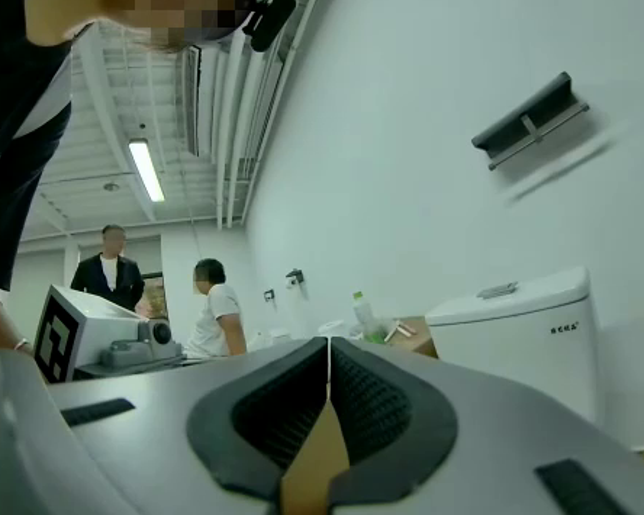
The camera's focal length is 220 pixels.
Prompt: How far does pixel (248, 301) lie from the point of view of this shot?
A. 5518 mm B. 2428 mm C. 3660 mm D. 8320 mm
Response: C

Prompt: How far does pixel (411, 241) lie from the point of view of this shot?
A. 799 mm B. 1606 mm
Response: A

Prompt: How far does pixel (200, 147) lie from the point of view of this shot?
A. 2024 mm B. 945 mm C. 1383 mm D. 646 mm
Response: A

